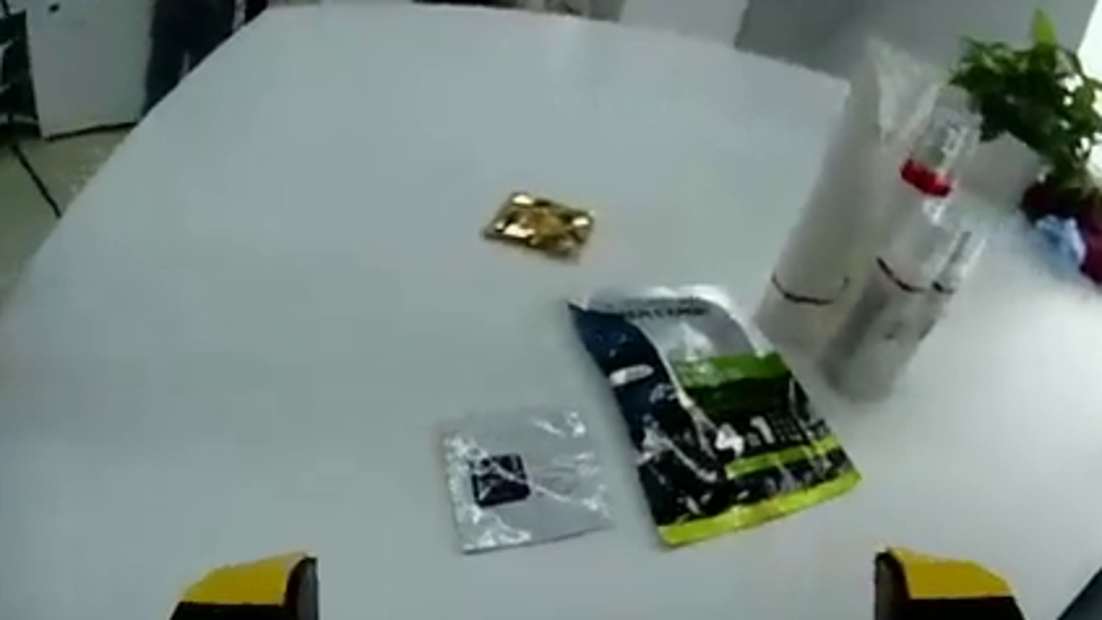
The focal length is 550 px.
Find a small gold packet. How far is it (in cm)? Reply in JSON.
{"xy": [540, 225], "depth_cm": 36.6}
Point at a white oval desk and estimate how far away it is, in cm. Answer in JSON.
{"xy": [267, 311], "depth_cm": 26.0}
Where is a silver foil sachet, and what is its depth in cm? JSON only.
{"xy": [524, 478], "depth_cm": 22.3}
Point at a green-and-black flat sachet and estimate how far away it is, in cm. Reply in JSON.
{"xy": [712, 415], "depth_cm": 26.6}
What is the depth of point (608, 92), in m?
0.629
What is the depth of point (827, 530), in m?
0.229
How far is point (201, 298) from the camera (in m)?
0.255
